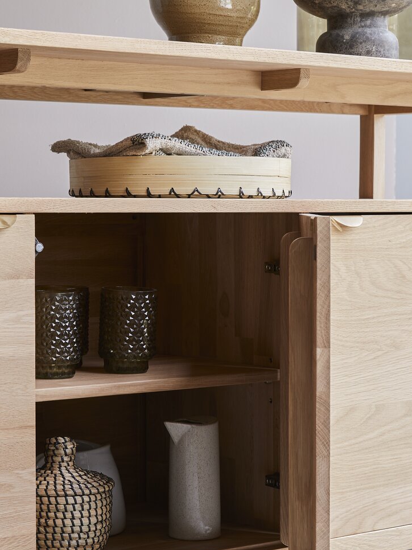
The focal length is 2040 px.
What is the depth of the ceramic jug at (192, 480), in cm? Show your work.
Edges: (192, 419), (197, 540)
Actual span: about 18.9 cm
Span in pixels = sqrt((197 - 192)^2 + (540 - 419)^2) = 121 px
Depth = focal length * actual span / span in pixels = 2040 * 18.9 / 121 = 318.6 cm
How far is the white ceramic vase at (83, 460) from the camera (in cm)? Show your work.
Edges: (38, 454), (122, 532)
Actual span: about 18.1 cm
Span in pixels = sqrt((122 - 38)^2 + (532 - 454)^2) = 115 px
Depth = focal length * actual span / span in pixels = 2040 * 18.1 / 115 = 321.1 cm
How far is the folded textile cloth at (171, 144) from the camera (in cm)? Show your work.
Edges: (50, 145), (290, 144)
Actual span: about 36.5 cm
Span in pixels = sqrt((290 - 50)^2 + (145 - 144)^2) = 240 px
Depth = focal length * actual span / span in pixels = 2040 * 36.5 / 240 = 310.2 cm
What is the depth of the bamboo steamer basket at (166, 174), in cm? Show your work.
Edges: (69, 177), (291, 177)
Actual span: about 32.9 cm
Span in pixels = 291 - 69 = 222 px
Depth = focal length * actual span / span in pixels = 2040 * 32.9 / 222 = 302.3 cm
